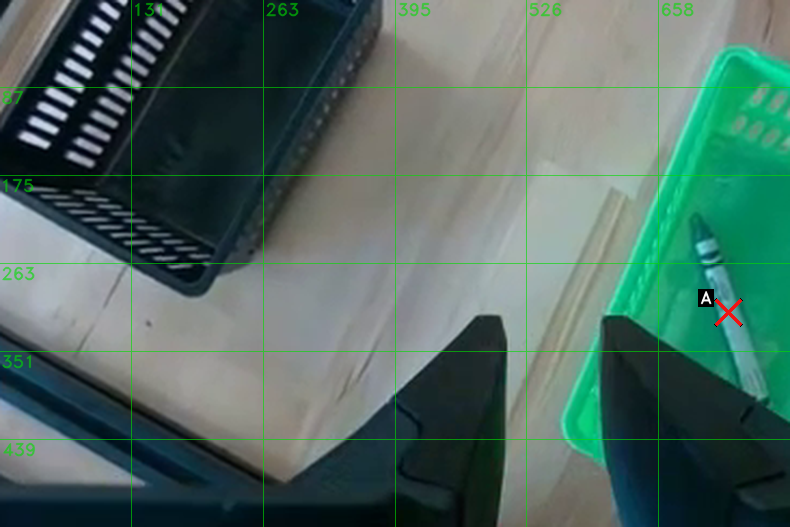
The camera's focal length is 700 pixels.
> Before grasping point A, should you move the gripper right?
yes
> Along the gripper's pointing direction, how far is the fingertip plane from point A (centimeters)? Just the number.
15.7
